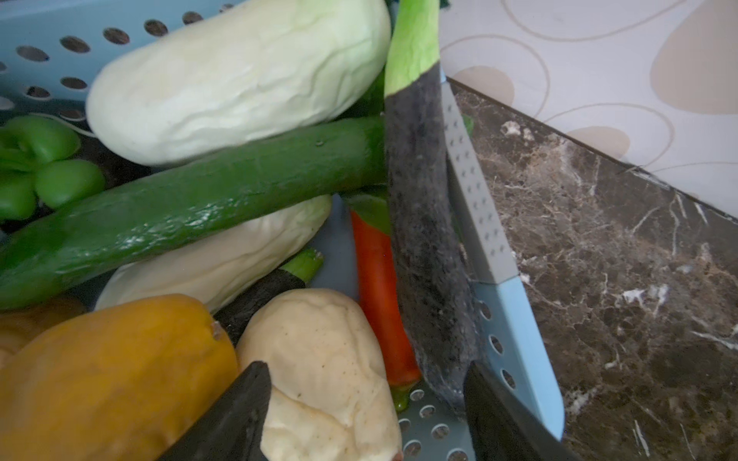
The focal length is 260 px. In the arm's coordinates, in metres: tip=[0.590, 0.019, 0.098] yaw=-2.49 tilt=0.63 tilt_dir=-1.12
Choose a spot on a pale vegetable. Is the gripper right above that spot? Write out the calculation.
Pale vegetable: pixel (331, 417)
Going straight down, the gripper lands at: (360, 369)
Offset right in the picture ~ -0.012 m
Offset up in the picture ~ -0.014 m
Picture right, in the arm's axes = (cos(yaw), sin(yaw)) = (cos(-2.49), sin(-2.49)) = (-0.795, -0.606)
Picture up, in the arm's axes = (-sin(yaw), cos(yaw)) = (0.606, -0.795)
Move = offset right * picture right + offset up * picture up = -0.012 * (-0.795, -0.606) + (-0.014) * (0.606, -0.795) = (0.001, 0.018) m
Goal = tip + move = (0.590, 0.019) + (0.001, 0.018) = (0.591, 0.037) m
Length of the move = sqrt(0.001**2 + 0.018**2) = 0.018 m
Lined up (within 0.02 m)? 0.018 < 0.02, so yes
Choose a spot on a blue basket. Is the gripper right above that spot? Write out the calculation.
Blue basket: pixel (60, 37)
Going straight down, the gripper lands at: (360, 369)
Offset right in the picture ~ -0.113 m
Offset up in the picture ~ 0.119 m
Picture right, in the arm's axes = (cos(yaw), sin(yaw)) = (cos(-2.49), sin(-2.49)) = (-0.795, -0.606)
Picture up, in the arm's axes = (-sin(yaw), cos(yaw)) = (0.606, -0.795)
Move = offset right * picture right + offset up * picture up = -0.113 * (-0.795, -0.606) + 0.119 * (0.606, -0.795) = (0.162, -0.026) m
Goal = tip + move = (0.590, 0.019) + (0.162, -0.026) = (0.752, -0.007) m
Length of the move = sqrt(0.162**2 + (-0.026)**2) = 0.164 m
Lined up (within 0.02 m)? 0.164 >= 0.02, so no
